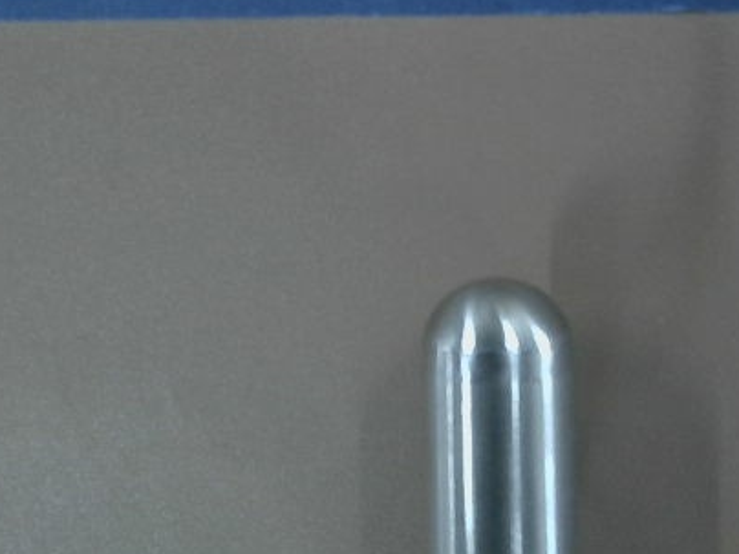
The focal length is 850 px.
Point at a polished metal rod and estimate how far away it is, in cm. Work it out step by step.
Pixel: (498, 335)
Endpoints: (434, 473), (572, 470)
Size in pixels = sqrt((572 - 434)**2 + (473 - 470)**2) = 138 px
Physical size ~ 2.4 cm
Depth = focal length * physical size / size in pixels = 850 * 2.4 / 138 = 14.8 cm
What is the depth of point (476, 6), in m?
0.156
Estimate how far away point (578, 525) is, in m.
0.170
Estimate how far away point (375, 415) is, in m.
0.173
